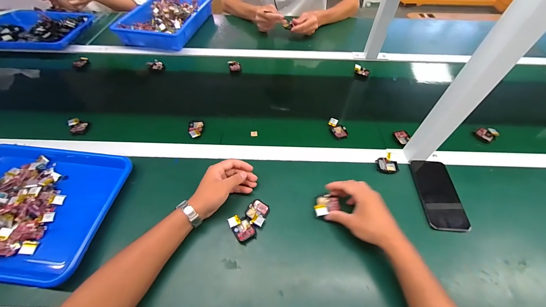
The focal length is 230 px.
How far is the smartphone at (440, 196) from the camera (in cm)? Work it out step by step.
Opposite edges: (422, 160), (452, 231)
Real size parallel to the image plane ≈ 16.4 cm
Size in pixels = √((452 - 422)² + (231 - 160)²) = 77 px
Depth = focal length · real size / size in pixels = 230 · 16.4 / 77 = 49.0 cm
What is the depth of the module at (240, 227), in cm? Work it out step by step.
Opposite edges: (234, 215), (249, 239)
Real size parallel to the image plane ≈ 5.4 cm
Size in pixels = √((249 - 234)² + (239 - 215)²) = 28 px
Depth = focal length · real size / size in pixels = 230 · 5.4 / 28 = 44.4 cm
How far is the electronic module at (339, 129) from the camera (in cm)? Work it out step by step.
Opposite edges: (329, 118), (347, 137)
Real size parallel to the image plane ≈ 6.7 cm
Size in pixels = √((347 - 329)² + (137 - 118)²) = 26 px
Depth = focal length · real size / size in pixels = 230 · 6.7 / 26 = 59.3 cm
